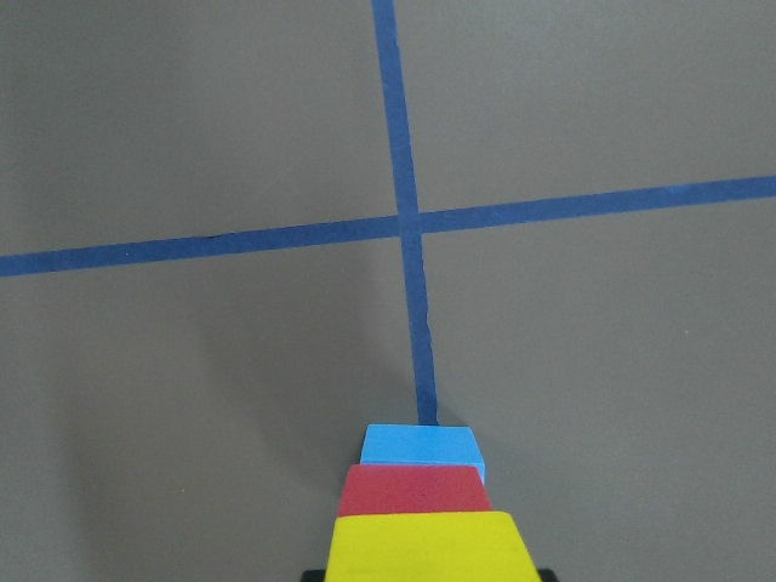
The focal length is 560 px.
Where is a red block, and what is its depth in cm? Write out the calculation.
Position in the image: (376, 488)
Edges: (344, 490), (483, 485)
Size in the image = sqrt((483 - 344)^2 + (490 - 485)^2) = 139 px
Physical size ≈ 4.9 cm
Depth = focal length * physical size / size in the image = 560 * 4.9 / 139 = 19.7 cm
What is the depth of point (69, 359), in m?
0.276
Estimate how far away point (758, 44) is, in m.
0.260
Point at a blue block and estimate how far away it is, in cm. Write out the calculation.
Position in the image: (389, 443)
Edges: (365, 437), (480, 455)
Size in the image = sqrt((480 - 365)^2 + (455 - 437)^2) = 116 px
Physical size ≈ 5.2 cm
Depth = focal length * physical size / size in the image = 560 * 5.2 / 116 = 25.1 cm
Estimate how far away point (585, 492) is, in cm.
27.5
